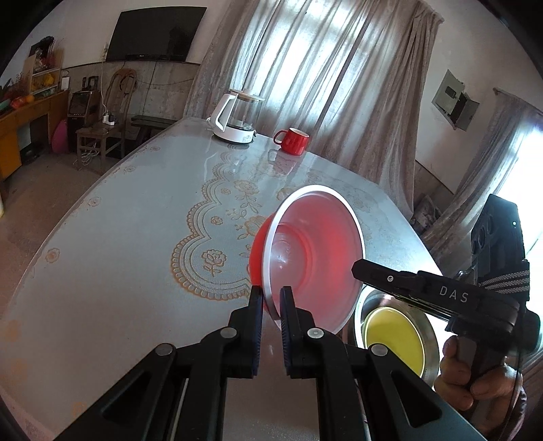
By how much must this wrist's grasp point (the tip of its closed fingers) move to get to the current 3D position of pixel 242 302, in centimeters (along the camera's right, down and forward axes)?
(-3.2, 4.2, 10.5)

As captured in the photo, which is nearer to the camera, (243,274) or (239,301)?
(239,301)

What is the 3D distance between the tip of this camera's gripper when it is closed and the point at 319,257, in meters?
0.074

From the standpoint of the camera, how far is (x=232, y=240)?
0.994ft

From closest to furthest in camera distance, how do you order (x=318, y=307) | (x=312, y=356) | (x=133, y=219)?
(x=312, y=356)
(x=318, y=307)
(x=133, y=219)

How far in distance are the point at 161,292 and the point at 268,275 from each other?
15.3cm

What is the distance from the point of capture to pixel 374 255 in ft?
1.396

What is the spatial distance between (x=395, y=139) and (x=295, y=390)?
81.46 inches

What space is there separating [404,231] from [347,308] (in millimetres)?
637

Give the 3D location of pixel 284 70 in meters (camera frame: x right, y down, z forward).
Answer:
(0.122, -1.385, 1.323)

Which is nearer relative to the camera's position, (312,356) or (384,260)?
(312,356)

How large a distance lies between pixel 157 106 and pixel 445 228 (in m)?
3.365

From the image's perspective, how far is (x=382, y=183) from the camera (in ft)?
5.708

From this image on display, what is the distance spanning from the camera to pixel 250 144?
25.06 inches

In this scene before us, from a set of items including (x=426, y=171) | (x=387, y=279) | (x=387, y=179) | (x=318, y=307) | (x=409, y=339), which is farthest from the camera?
(x=426, y=171)

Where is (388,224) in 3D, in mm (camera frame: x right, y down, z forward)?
(389, -40, 606)

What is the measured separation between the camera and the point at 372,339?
0.214 metres

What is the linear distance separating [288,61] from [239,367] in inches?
75.73

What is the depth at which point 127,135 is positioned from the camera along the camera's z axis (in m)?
1.551

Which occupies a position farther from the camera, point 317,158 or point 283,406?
point 317,158

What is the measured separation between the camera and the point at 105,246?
8.10 inches

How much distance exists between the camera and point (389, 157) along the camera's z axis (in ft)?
5.280

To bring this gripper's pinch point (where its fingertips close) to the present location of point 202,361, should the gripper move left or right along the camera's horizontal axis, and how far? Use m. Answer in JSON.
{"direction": "left", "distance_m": 0.023}

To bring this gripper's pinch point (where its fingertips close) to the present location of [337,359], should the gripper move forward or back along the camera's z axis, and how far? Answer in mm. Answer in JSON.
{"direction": "back", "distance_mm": 70}

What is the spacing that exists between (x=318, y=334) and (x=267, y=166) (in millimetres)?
531

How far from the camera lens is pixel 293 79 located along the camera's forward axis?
1377 mm

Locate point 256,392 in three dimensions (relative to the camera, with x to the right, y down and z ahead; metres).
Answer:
(-0.014, 0.152, 0.163)
